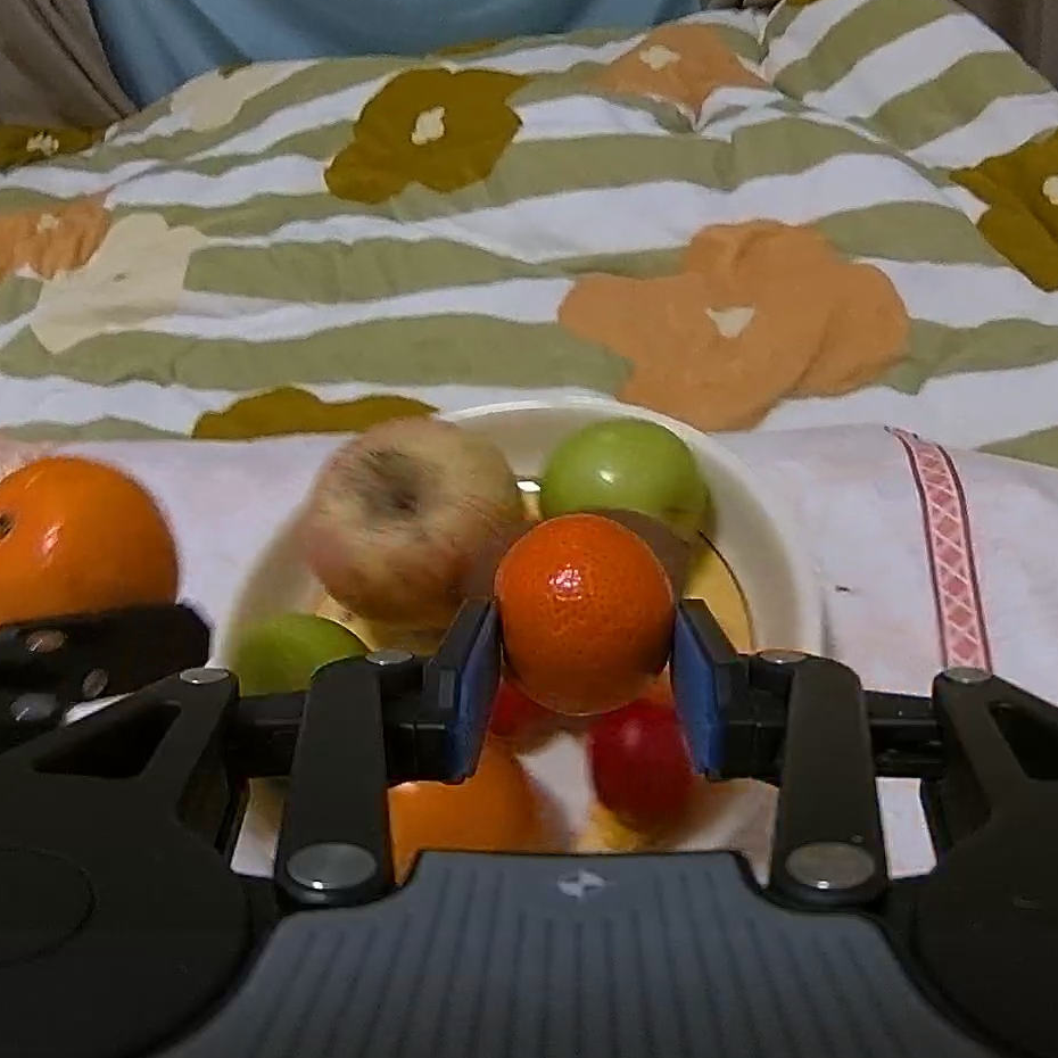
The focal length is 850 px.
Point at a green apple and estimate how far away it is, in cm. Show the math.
Position in the image: (637, 465)
Edge pixels: (547, 461), (707, 486)
Span in pixels = sqrt((707 - 547)^2 + (486 - 461)^2) = 162 px
True span: about 5.3 cm
Depth = focal length * true span / span in pixels = 850 * 5.3 / 162 = 27.8 cm
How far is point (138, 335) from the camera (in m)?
0.824
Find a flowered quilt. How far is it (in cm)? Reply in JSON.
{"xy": [815, 209], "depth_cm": 72.7}
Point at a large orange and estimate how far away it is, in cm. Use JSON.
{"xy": [63, 537], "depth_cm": 15.3}
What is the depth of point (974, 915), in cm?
4.8
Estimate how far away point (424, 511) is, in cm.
25.7
